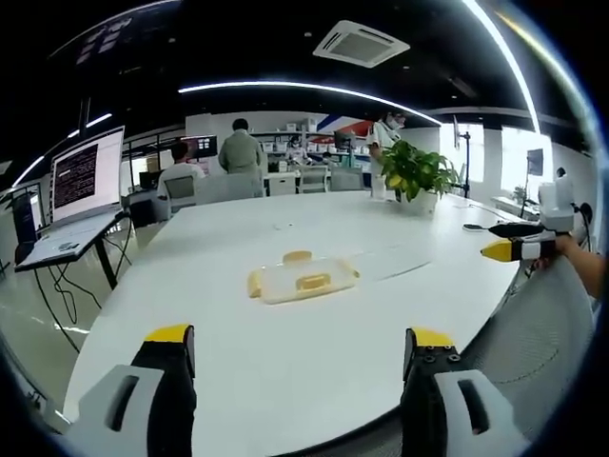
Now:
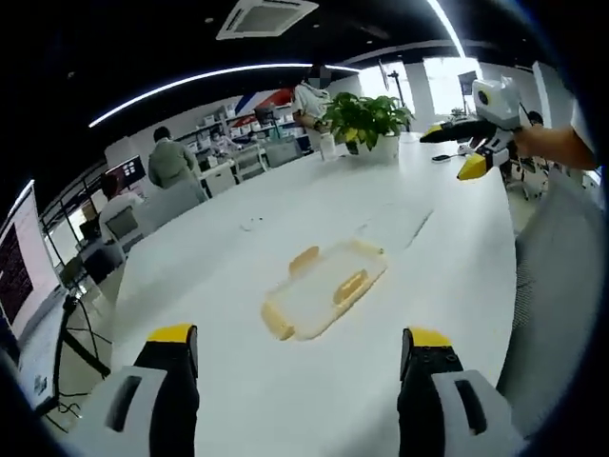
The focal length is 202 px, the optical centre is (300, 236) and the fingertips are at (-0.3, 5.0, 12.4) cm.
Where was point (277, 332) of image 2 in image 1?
[249, 291]
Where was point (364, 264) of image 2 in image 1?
[335, 274]
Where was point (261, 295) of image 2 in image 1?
[256, 269]
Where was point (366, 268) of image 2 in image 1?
[331, 275]
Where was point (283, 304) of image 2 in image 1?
[262, 276]
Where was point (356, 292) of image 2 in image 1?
[315, 288]
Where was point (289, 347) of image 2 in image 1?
[251, 303]
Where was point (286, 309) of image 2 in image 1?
[263, 280]
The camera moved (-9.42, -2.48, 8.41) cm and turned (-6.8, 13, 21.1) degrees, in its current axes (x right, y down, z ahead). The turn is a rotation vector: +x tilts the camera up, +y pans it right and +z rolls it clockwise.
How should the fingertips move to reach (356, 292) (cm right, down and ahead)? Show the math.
Match in image 1: (315, 288)
Lens distortion: small
Corrected for the turn = (315, 288) rotated by (6.8, -13, -21.1) degrees = (283, 263)
Parallax in x = 283 - 356 = -73 px
Pixels from centre = 283 - 300 = -17 px
Depth = (focal length * move right - pixels from centre * move ahead) / parallax = (202 * (-9.42) - (-17) * 8.41) / (-73) = (-1902.84 - (-142.97)) / (-73) = -1759.87 / (-73) = 24.1 cm
Right of the camera ~ 7.0 cm
Down from the camera ~ 7.1 cm
From the fingertips = (right, down, depth) - fingertips = (7.0, 7.1, 24.1) - (-0.3, 5.0, 12.4) = (7.3, 2.1, 11.7) cm
Between the fingers? no
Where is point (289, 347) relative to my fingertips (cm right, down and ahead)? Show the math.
Match in image 1: (251, 303)
Lens distortion: large, but it has little effect on this depth
Corrected for the turn = (251, 303) rotated by (6.8, -13, -21.1) degrees = (228, 303)
Parallax in x = 228 - 289 = -61 px
Pixels from centre = 228 - 300 = -72 px
Depth = (focal length * move right - pixels from centre * move ahead) / parallax = (202 * (-9.42) - (-72) * 8.41) / (-61) = (-1902.84 - (-605.52)) / (-61) = -1297.32 / (-61) = 21.3 cm
Right of the camera ~ -1.3 cm
Down from the camera ~ 13.2 cm
From the fingertips = (right, down, depth) - fingertips = (-1.3, 13.2, 21.3) - (-0.3, 5.0, 12.4) = (-1.0, 8.2, 8.9) cm
Between the fingers? no
